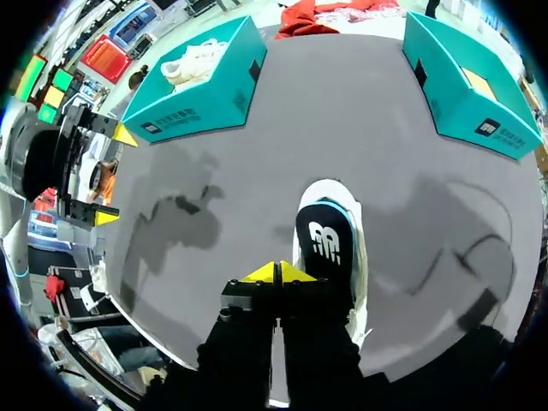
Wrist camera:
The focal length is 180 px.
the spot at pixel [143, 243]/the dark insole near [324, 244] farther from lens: The spot at pixel [143, 243]
